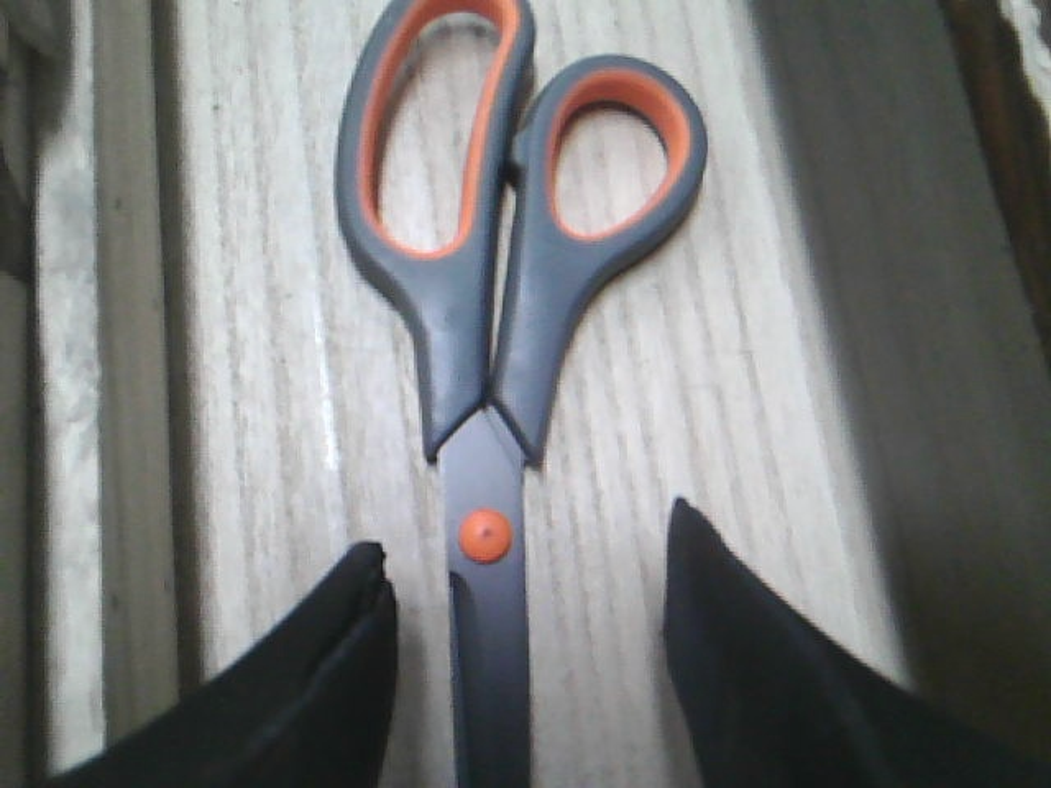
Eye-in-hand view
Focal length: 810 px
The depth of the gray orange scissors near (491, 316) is 6.5 inches.
